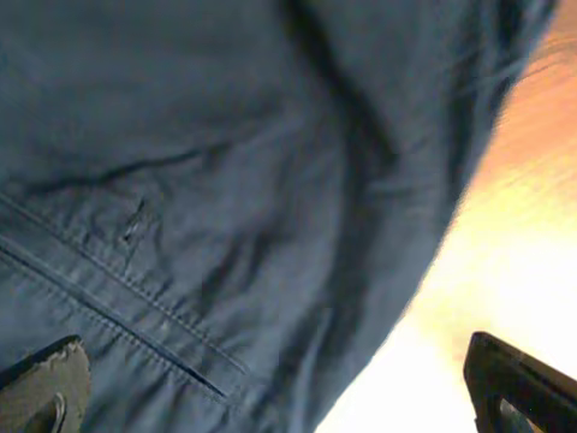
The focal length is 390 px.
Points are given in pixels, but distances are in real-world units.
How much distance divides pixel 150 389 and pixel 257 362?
2.02 inches

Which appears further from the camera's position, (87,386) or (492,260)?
(492,260)

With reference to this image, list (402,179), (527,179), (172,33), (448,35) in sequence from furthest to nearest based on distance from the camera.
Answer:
(527,179) > (448,35) > (402,179) > (172,33)

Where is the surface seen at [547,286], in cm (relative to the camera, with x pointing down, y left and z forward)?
(6.1, -22.4, 33.9)

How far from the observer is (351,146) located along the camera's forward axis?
220mm

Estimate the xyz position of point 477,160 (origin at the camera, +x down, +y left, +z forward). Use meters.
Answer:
(-0.040, -0.136, 0.282)

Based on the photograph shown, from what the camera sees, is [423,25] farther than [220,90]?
Yes

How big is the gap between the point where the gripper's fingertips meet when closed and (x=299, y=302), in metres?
0.109

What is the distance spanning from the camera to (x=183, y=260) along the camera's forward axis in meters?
0.170

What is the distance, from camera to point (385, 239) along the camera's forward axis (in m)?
0.235

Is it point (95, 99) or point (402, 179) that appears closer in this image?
point (95, 99)

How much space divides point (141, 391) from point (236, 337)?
46mm

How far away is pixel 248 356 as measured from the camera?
0.188m

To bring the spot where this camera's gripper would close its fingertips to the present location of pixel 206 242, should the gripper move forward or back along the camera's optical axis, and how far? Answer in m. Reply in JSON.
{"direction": "forward", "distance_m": 0.081}

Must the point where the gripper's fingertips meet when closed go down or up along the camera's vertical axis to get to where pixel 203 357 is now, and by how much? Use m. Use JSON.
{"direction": "down", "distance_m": 0.030}

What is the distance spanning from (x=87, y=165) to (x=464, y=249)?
0.794 feet

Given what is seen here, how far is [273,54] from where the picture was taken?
0.192 meters

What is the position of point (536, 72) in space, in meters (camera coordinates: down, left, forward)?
(-0.118, -0.204, 0.322)

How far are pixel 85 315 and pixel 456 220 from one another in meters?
0.231

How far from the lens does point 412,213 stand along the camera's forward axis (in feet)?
0.811

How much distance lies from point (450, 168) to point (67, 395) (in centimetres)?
25.1

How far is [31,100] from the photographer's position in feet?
0.458

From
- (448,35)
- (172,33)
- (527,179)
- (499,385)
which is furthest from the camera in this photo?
(527,179)

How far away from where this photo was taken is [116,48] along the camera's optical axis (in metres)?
0.154

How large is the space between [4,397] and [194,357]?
0.113m

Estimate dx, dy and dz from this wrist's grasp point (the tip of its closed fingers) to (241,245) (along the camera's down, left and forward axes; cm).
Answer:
(-2.0, 2.0, 9.0)

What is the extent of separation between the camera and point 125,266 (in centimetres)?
15.8
